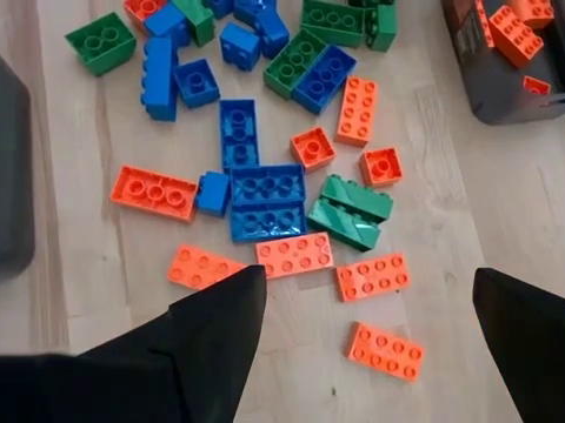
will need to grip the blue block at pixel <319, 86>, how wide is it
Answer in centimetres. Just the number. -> 3.4
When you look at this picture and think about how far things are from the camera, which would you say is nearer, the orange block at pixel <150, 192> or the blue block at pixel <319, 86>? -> orange block
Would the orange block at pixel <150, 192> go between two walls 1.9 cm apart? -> No
